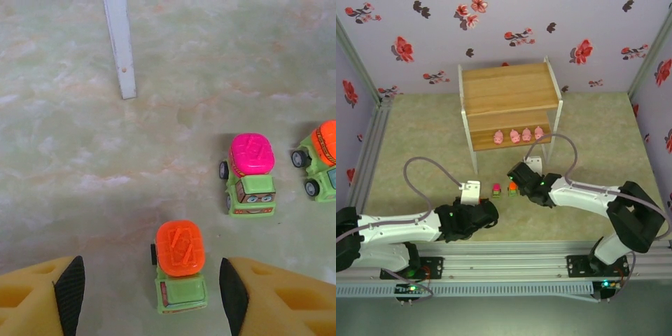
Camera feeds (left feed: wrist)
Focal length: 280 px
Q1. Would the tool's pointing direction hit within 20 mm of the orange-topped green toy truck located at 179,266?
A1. nope

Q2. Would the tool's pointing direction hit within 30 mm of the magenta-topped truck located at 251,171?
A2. nope

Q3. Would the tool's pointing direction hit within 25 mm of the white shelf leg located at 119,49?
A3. nope

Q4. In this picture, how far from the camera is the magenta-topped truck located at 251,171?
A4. 169 mm

